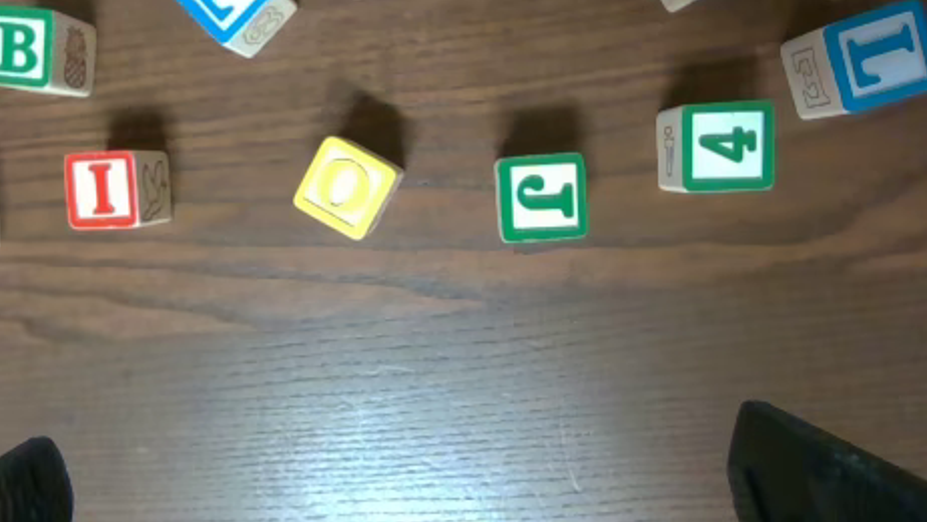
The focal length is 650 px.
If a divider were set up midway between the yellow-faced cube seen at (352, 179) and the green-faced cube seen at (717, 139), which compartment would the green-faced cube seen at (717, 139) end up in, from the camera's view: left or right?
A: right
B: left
A

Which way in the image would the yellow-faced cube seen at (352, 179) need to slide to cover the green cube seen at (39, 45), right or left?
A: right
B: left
B

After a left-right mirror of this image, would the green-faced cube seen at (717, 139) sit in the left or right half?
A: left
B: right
A

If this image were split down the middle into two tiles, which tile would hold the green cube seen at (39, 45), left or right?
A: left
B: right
A

